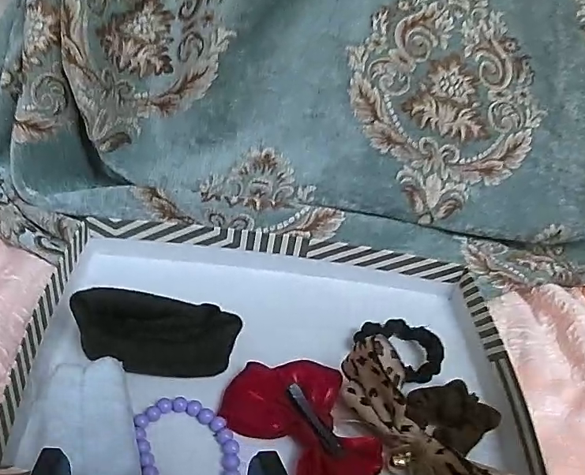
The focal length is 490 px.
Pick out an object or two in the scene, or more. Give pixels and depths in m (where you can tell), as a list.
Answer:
- red bow clip (301, 421): 0.271 m
- purple bead bracelet (187, 446)
- black pouch (155, 331): 0.280 m
- leopard bow (416, 433): 0.278 m
- patterned teal fabric (321, 31): 0.442 m

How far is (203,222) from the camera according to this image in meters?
0.44

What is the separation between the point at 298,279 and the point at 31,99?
286 mm

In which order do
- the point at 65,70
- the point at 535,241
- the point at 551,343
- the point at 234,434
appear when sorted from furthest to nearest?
1. the point at 535,241
2. the point at 551,343
3. the point at 65,70
4. the point at 234,434

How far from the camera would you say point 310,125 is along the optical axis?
18.14 inches

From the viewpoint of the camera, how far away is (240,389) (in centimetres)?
28.7

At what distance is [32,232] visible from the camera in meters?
0.40

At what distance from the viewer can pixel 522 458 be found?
280 millimetres

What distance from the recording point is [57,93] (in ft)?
1.31

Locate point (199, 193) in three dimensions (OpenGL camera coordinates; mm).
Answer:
(-85, 41, -447)

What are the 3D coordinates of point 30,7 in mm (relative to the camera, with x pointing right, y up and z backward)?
(-218, 229, -371)

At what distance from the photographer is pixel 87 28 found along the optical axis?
0.37m

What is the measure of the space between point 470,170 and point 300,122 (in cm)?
18.1

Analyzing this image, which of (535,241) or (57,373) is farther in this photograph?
(535,241)

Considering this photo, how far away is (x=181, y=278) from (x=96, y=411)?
0.16m

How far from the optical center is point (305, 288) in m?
0.40

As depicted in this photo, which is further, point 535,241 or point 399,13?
point 535,241

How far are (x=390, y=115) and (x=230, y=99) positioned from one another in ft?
0.50
